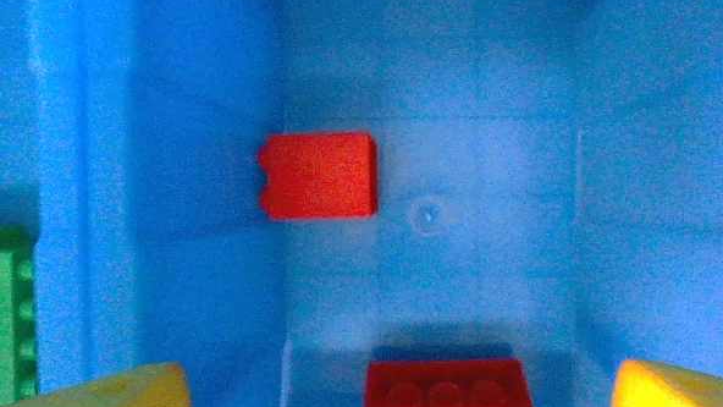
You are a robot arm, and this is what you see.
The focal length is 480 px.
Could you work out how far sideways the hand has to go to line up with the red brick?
right 2.0 cm

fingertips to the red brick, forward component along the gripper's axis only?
5.6 cm

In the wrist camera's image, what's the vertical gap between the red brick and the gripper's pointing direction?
down 6.9 cm

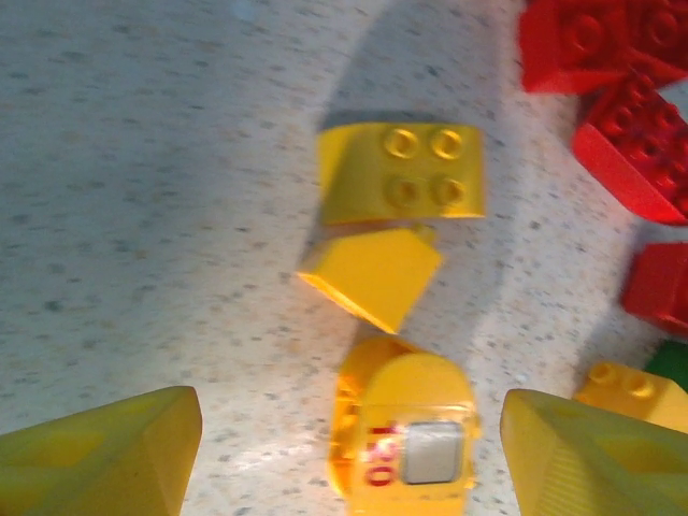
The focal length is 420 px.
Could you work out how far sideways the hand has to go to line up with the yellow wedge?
right 0.6 cm

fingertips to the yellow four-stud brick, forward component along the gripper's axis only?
6.7 cm

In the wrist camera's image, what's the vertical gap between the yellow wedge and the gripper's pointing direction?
up 1.3 cm

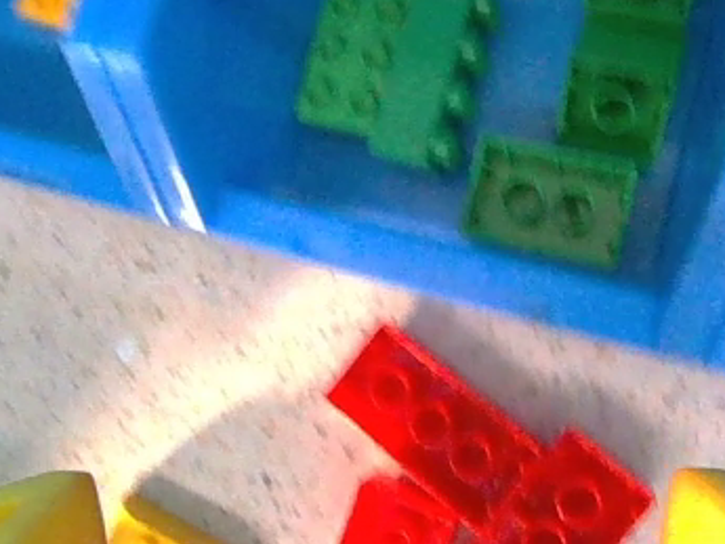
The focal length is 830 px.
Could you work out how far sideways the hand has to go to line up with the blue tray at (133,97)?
left 6.0 cm

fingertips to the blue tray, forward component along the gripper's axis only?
12.6 cm

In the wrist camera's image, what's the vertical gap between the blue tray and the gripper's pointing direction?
up 0.7 cm

